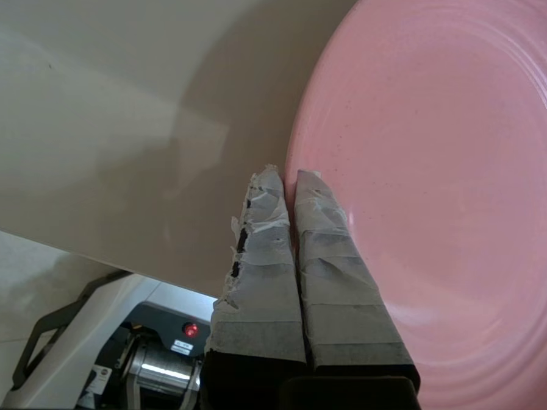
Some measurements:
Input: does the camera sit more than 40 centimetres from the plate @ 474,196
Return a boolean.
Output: false
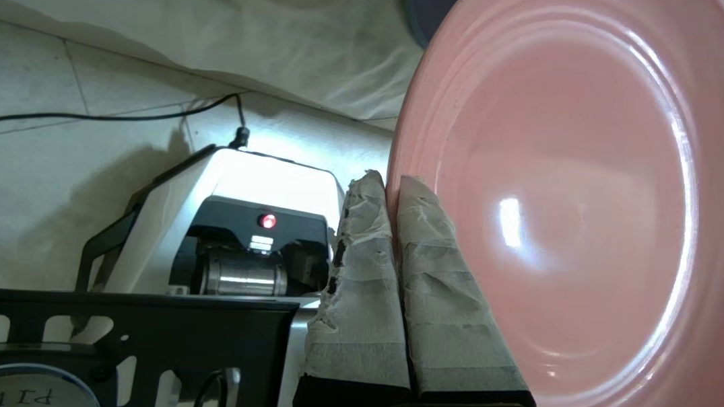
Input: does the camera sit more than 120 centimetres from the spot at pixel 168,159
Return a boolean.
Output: false
